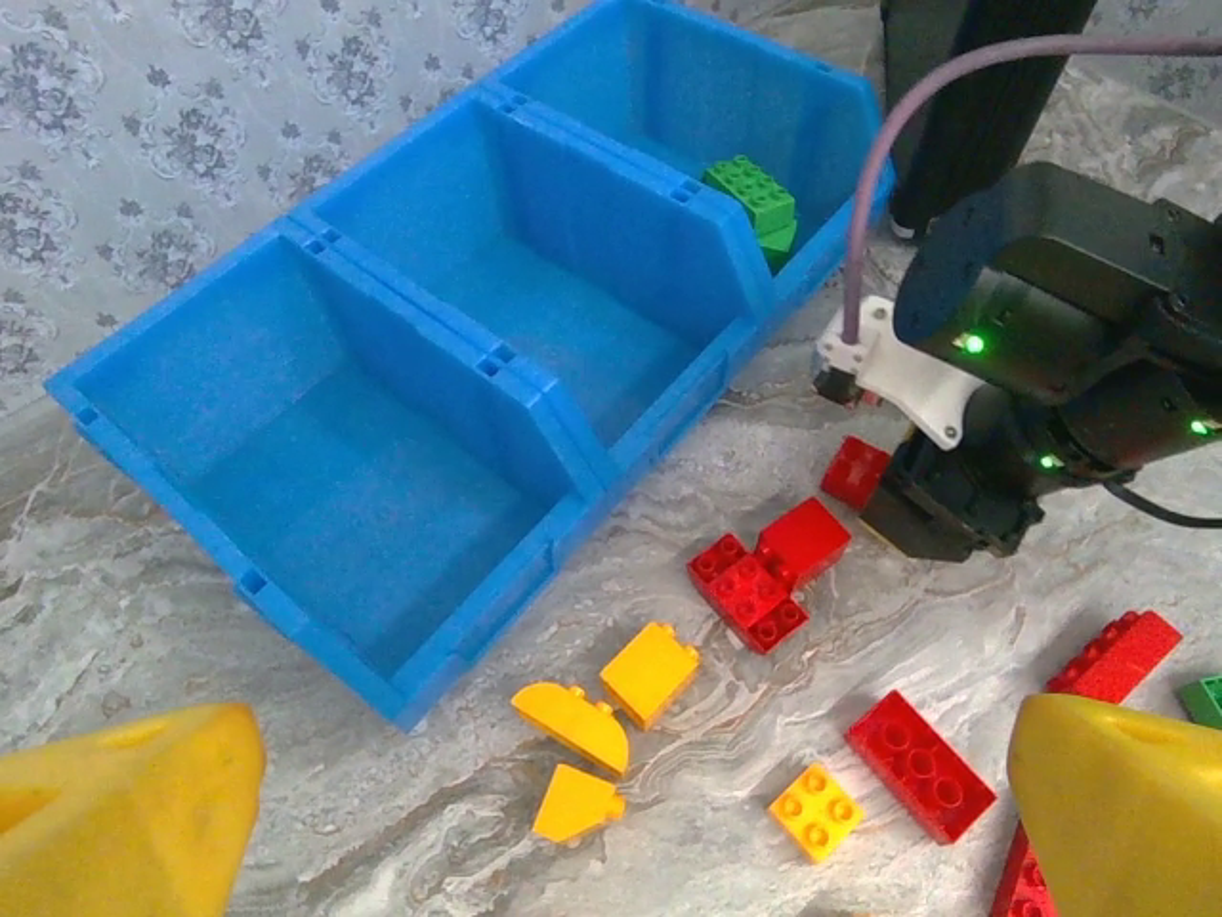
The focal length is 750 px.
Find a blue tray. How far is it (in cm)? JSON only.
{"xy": [573, 432], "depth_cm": 37.2}
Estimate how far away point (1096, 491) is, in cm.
44.2
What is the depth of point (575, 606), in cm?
41.9
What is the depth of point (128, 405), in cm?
39.8
